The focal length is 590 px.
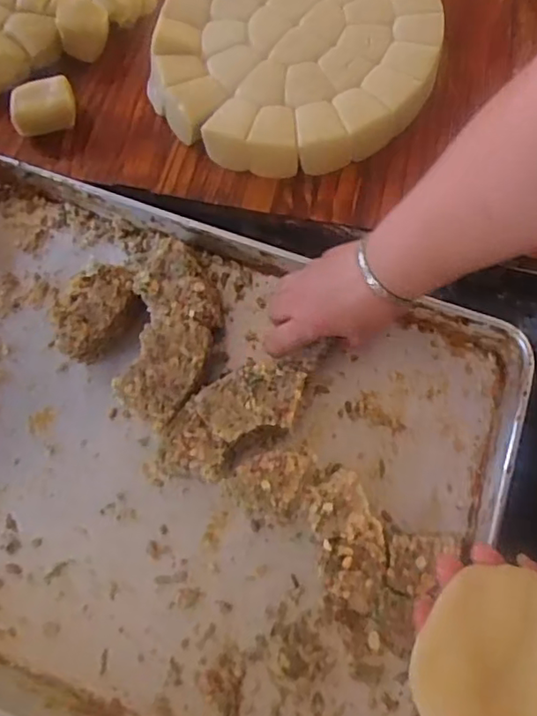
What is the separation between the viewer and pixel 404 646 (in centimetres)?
46.4

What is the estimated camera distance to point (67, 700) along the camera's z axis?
0.530m

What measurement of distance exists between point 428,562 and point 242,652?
6.62 inches

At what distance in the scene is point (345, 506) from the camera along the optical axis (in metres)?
0.494

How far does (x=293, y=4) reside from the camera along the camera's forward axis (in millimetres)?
594

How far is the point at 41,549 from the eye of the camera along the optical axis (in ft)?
1.874

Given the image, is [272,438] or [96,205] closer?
[272,438]

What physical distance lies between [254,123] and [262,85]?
52 millimetres

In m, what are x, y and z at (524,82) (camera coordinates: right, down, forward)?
(0.144, -0.155, 0.297)

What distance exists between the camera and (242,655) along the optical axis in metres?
0.530

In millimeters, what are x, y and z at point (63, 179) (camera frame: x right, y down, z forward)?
(-210, -189, 613)

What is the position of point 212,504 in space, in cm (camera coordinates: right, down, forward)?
(-4.4, 12.1, 56.1)

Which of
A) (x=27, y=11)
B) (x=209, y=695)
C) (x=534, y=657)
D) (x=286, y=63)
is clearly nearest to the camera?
(x=534, y=657)

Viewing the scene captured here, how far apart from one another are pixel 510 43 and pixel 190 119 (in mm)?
377

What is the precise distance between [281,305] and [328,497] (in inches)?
6.47

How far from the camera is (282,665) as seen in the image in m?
0.514

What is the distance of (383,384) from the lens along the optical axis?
0.567 metres

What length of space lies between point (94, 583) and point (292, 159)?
1.356ft

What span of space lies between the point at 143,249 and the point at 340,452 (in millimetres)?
286

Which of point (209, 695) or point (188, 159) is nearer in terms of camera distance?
point (209, 695)

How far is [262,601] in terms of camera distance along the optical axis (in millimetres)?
536

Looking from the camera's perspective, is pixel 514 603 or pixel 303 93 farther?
pixel 303 93

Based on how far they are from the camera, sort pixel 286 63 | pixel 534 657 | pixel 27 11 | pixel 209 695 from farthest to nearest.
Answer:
pixel 27 11
pixel 286 63
pixel 209 695
pixel 534 657
